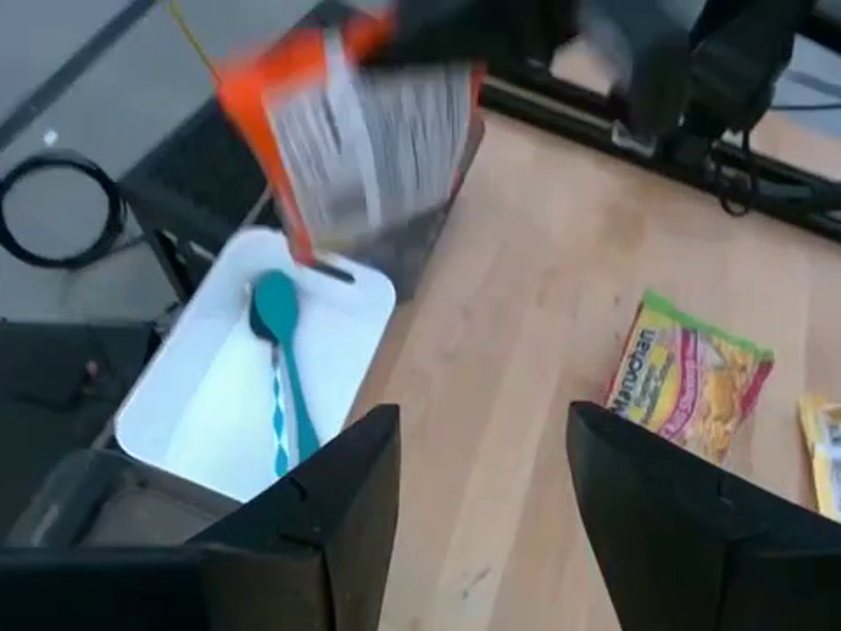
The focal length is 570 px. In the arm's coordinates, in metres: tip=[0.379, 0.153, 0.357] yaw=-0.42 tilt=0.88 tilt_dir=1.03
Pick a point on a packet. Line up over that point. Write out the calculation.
Packet: at (356, 135)
Going straight down, the gripper lands at: (369, 588)
Offset right in the image ≈ -0.031 m
Offset up in the image ≈ 0.158 m
Image right, in the arm's axes = (cos(yaw), sin(yaw)) = (cos(-0.42), sin(-0.42)) = (0.913, -0.408)
Image up, in the arm's axes = (-sin(yaw), cos(yaw)) = (0.408, 0.913)
Move = offset right × image right + offset up × image up = -0.031 × (0.913, -0.408) + 0.158 × (0.408, 0.913) = (0.036, 0.157) m
Goal = tip + move = (0.379, 0.153) + (0.036, 0.157) = (0.415, 0.310) m
Length of the move = √(0.036² + 0.157²) = 0.161 m
Lined up already (within 0.02 m)? 0.161 ≥ 0.02, so no
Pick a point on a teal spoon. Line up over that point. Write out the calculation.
Teal spoon: at (275, 305)
Going straight down, the gripper lands at: (369, 588)
Offset right in the image ≈ -0.093 m
Offset up in the image ≈ 0.215 m
Image right, in the arm's axes = (cos(yaw), sin(yaw)) = (cos(-0.42), sin(-0.42)) = (0.913, -0.408)
Image up, in the arm's axes = (-sin(yaw), cos(yaw)) = (0.408, 0.913)
Move = offset right × image right + offset up × image up = -0.093 × (0.913, -0.408) + 0.215 × (0.408, 0.913) = (0.003, 0.234) m
Goal = tip + move = (0.379, 0.153) + (0.003, 0.234) = (0.382, 0.387) m
Length of the move = √(0.003² + 0.234²) = 0.234 m
Lined up already (within 0.02 m)? 0.234 ≥ 0.02, so no
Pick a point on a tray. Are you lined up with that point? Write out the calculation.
Tray: at (195, 412)
Going straight down, the gripper lands at: (369, 588)
Offset right in the image ≈ -0.147 m
Offset up in the image ≈ 0.125 m
Image right, in the arm's axes = (cos(yaw), sin(yaw)) = (cos(-0.42), sin(-0.42)) = (0.913, -0.408)
Image up, in the arm's axes = (-sin(yaw), cos(yaw)) = (0.408, 0.913)
Move = offset right × image right + offset up × image up = -0.147 × (0.913, -0.408) + 0.125 × (0.408, 0.913) = (-0.083, 0.174) m
Goal = tip + move = (0.379, 0.153) + (-0.083, 0.174) = (0.296, 0.327) m
Length of the move = √((-0.083)² + 0.174²) = 0.193 m
Lined up (within 0.02 m)? 0.193 ≥ 0.02, so no
